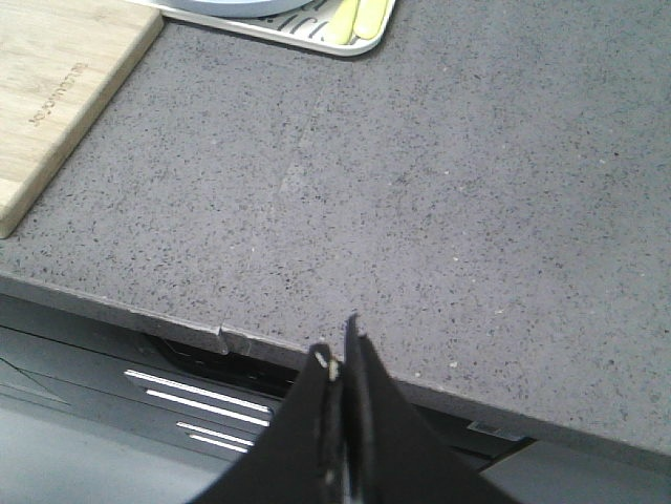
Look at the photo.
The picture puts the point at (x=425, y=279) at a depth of 336 mm.
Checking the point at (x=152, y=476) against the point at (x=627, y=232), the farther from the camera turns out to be the point at (x=152, y=476).
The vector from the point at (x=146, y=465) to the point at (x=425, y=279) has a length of 826 mm.
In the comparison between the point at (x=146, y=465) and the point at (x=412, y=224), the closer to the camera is the point at (x=412, y=224).
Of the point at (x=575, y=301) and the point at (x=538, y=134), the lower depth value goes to the point at (x=575, y=301).
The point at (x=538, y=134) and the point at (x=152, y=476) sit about 883 mm from each other.
